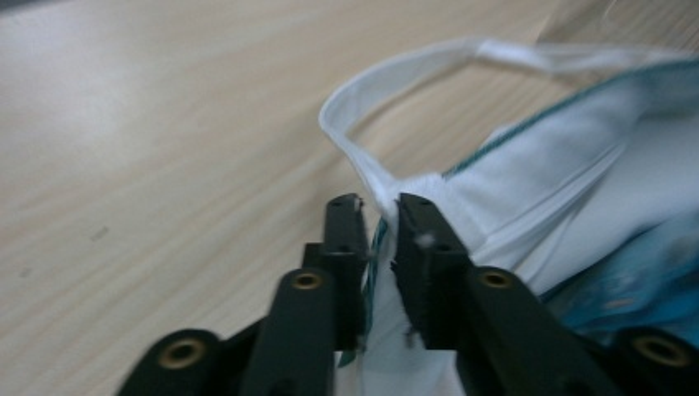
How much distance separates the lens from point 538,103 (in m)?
0.272

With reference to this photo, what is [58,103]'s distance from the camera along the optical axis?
0.210 m

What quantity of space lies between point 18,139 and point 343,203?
203 mm

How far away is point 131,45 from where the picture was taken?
24.3 cm

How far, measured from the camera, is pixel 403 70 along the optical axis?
0.864 feet

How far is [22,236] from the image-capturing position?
169mm

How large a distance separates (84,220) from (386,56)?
0.223 meters

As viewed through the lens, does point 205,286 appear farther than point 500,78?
No

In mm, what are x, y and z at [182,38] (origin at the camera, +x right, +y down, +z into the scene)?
(-119, -114, 253)

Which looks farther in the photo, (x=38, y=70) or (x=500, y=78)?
(x=500, y=78)

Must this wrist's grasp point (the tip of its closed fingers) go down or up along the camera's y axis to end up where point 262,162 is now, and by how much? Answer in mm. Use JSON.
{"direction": "up", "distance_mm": 28}

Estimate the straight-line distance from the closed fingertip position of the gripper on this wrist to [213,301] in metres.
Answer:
0.099

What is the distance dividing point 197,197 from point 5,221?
0.286 feet

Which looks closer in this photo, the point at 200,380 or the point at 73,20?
the point at 200,380

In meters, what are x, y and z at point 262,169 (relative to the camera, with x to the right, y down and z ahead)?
(-0.050, -0.017, 0.207)

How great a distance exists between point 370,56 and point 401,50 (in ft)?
0.093

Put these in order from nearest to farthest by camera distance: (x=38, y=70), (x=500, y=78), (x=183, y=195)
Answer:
(x=183, y=195) < (x=38, y=70) < (x=500, y=78)

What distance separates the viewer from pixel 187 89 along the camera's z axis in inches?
9.02

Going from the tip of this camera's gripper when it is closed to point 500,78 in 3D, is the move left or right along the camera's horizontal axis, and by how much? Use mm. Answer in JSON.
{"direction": "right", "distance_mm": 109}

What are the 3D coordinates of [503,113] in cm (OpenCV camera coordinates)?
(11.2, -6.2, 26.0)

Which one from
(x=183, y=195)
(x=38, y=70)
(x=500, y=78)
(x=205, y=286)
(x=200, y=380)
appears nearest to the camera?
(x=200, y=380)

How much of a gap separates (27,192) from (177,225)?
78mm

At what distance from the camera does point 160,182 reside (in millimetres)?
193

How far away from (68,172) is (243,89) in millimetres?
109

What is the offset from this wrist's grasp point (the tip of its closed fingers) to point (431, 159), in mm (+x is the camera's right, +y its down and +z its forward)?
(42, -32, 114)

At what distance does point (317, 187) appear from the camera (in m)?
0.206

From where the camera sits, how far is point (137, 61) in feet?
0.774
